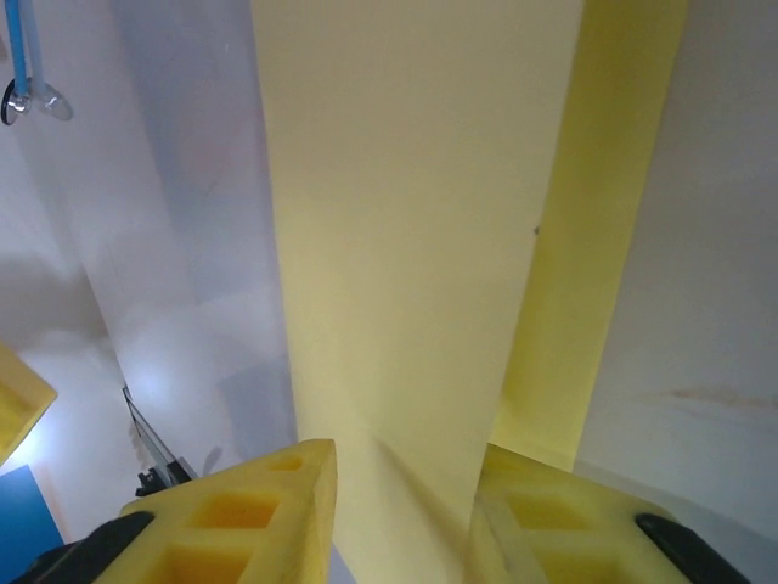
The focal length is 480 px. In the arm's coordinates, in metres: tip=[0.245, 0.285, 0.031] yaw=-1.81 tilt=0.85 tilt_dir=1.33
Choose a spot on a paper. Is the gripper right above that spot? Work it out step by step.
Paper: at (413, 219)
Where the gripper would land: (409, 452)
Error right in the image ≈ -0.005 m
Error up in the image ≈ 0.046 m
Image right, in the arm's axes = (cos(yaw), sin(yaw)) = (cos(-1.81), sin(-1.81)) = (-0.237, -0.972)
Image up, in the arm's axes = (-sin(yaw), cos(yaw)) = (0.972, -0.237)
Move = error right × image right + error up × image up = -0.005 × (-0.237, -0.972) + 0.046 × (0.972, -0.237) = (0.046, -0.006) m
Goal = tip + move = (0.245, 0.285) + (0.046, -0.006) = (0.291, 0.279) m
Length of the move = √(0.046² + (-0.006)²) = 0.046 m
Lined up (within 0.02 m)? 0.046 ≥ 0.02, so no
